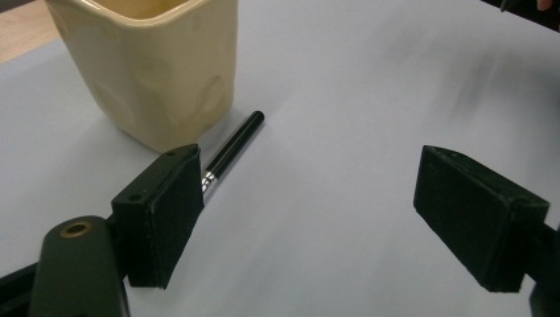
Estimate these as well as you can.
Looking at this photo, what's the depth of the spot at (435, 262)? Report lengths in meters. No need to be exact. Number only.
0.21
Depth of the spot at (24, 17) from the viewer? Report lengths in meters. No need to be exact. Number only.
0.31
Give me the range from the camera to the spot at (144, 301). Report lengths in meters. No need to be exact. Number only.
0.17
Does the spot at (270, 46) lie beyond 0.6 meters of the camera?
Nope
